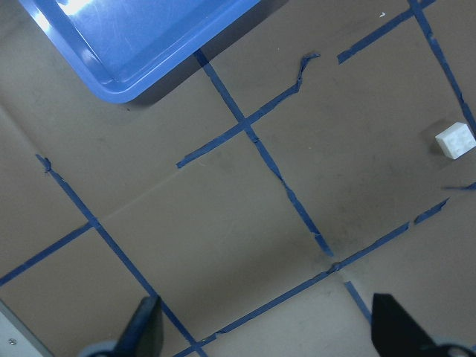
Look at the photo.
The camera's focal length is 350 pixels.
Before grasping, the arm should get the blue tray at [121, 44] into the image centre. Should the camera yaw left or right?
left

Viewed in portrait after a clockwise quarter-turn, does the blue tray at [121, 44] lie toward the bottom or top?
top

